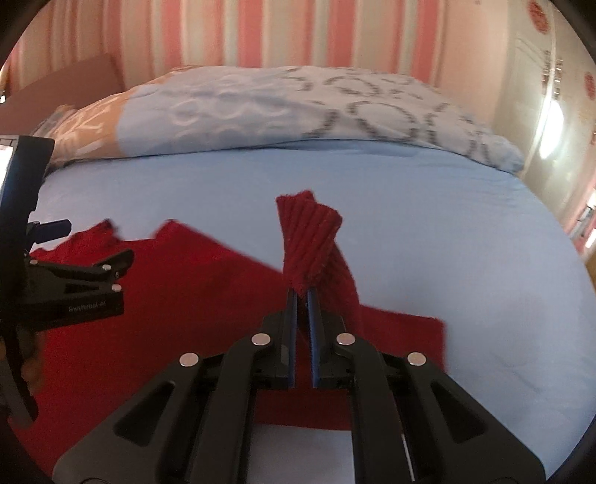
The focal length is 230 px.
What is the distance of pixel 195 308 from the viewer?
210 millimetres

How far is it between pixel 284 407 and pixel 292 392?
0.016m

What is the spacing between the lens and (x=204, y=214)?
326 millimetres

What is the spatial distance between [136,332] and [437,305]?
328 millimetres

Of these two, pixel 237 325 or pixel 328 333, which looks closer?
pixel 328 333

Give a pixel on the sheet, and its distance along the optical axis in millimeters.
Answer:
(447, 223), 321 millimeters

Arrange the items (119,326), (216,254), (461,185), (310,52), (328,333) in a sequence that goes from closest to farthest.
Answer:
(328,333)
(119,326)
(216,254)
(461,185)
(310,52)

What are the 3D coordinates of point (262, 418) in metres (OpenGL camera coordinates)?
(-0.030, -0.152, -0.149)

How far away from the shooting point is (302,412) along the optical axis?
0.154m

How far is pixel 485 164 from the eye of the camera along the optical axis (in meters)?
0.483

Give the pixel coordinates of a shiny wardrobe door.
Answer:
(551,112)

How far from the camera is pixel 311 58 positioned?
41.28 inches

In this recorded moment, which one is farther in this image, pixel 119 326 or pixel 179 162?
pixel 179 162

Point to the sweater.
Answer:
[179, 298]

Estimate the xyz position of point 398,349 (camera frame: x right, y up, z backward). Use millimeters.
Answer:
(94, -104, -184)

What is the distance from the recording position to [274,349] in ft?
0.237

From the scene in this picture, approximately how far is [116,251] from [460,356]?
459 mm

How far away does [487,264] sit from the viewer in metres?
0.262

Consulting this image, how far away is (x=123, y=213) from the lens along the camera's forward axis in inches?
12.99

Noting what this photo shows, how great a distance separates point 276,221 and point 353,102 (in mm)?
364
